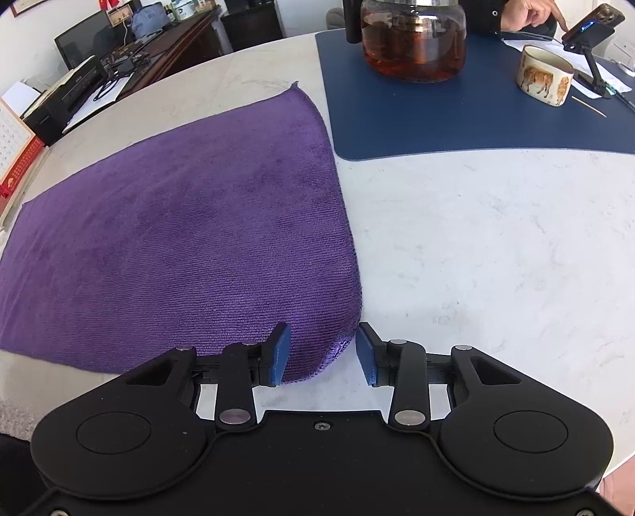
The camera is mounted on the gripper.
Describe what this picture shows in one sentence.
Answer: A black two-fingered gripper with blue pads is at the edge of a purple cloth on a white table, with a glass pot of brown liquid, a cup and a person's hand at the far side.
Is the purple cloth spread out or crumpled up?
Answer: Spread out flat
Is the surface at (x=462, y=298) further back in the scene than the blue mat at pixel (x=456, y=115)? (Y/N)
Answer: N
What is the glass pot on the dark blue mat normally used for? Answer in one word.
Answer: Brewing
